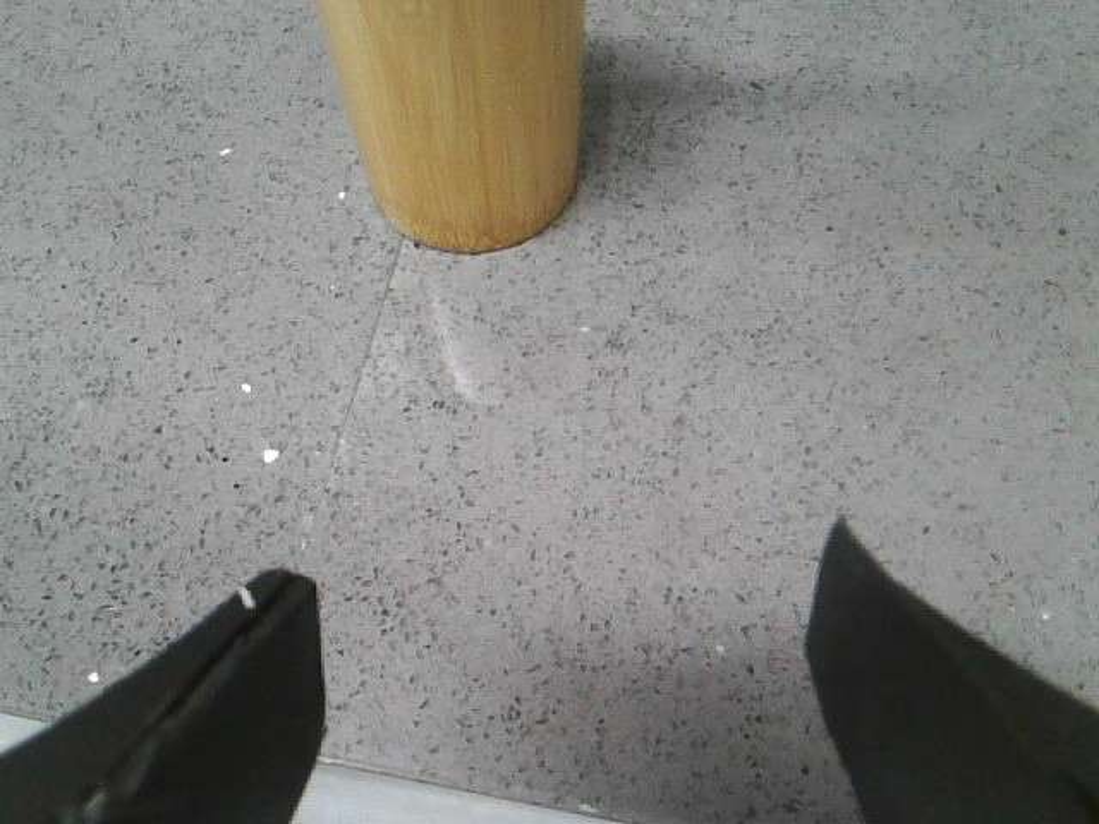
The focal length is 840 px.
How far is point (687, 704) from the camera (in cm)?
23.8
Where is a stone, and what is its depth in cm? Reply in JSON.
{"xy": [352, 414], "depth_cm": 28.2}
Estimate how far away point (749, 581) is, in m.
0.254
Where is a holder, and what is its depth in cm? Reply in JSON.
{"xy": [461, 112], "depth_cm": 25.1}
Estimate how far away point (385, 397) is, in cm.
28.5
